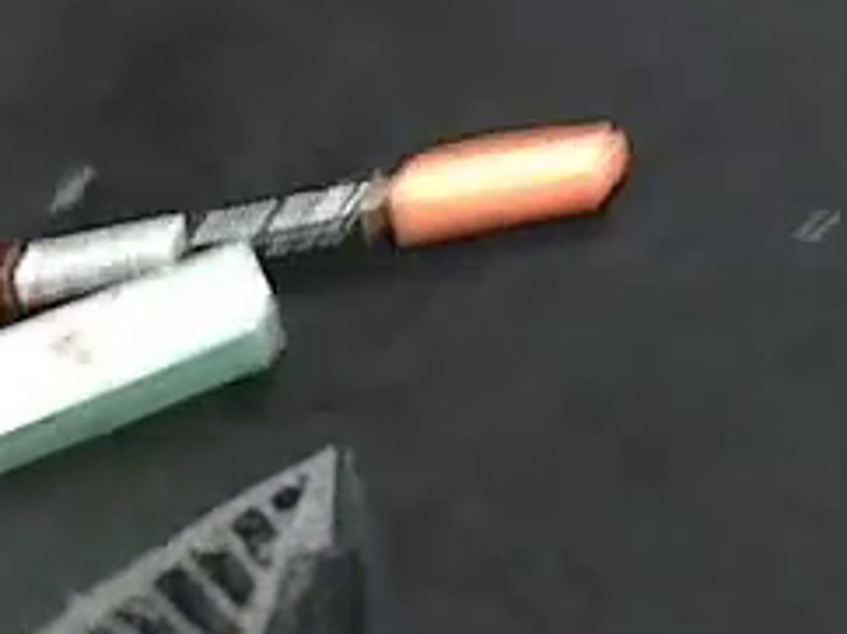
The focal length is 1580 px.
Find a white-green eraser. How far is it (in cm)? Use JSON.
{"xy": [89, 369], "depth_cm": 27.0}
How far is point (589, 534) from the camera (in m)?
0.269
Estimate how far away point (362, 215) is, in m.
0.294
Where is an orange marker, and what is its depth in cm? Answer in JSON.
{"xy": [491, 180], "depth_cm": 29.0}
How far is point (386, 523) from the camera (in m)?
0.270
